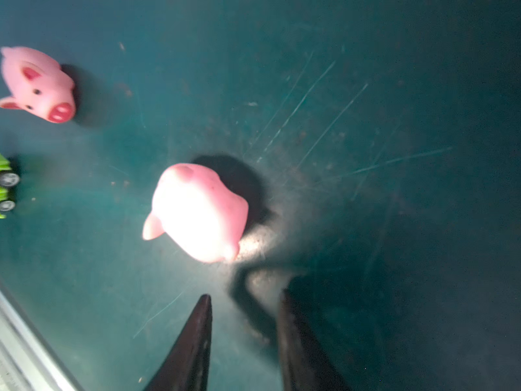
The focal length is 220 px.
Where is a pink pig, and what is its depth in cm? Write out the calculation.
Location: (40, 84)
Opposite edges: (28, 111), (45, 54)
Apparent size = sqrt((45 - 28)**2 + (111 - 54)**2) = 59 px
True size ~ 3.5 cm
Depth = focal length * true size / apparent size = 220 * 3.5 / 59 = 13.1 cm
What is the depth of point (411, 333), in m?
0.078
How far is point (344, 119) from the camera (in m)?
0.084
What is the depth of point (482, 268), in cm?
7.0
